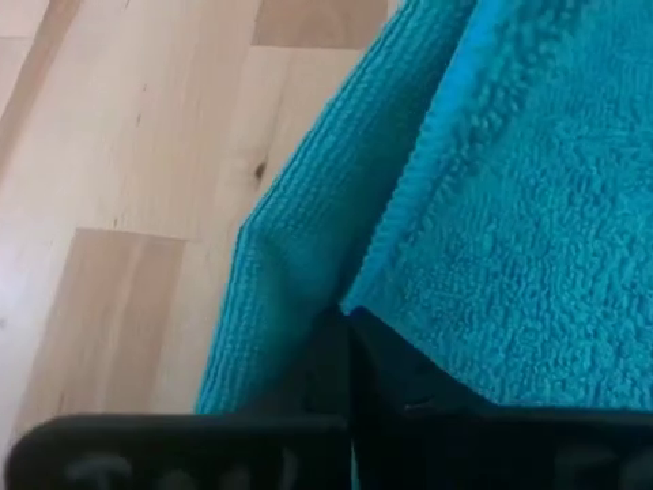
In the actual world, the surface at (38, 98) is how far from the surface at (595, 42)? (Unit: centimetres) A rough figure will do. 19 cm
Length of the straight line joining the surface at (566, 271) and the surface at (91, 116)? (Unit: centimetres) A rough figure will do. 16 cm
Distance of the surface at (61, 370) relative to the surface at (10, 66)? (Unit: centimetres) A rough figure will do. 12 cm
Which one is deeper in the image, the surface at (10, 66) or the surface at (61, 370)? the surface at (10, 66)
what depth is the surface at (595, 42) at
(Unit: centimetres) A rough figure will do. 14 cm
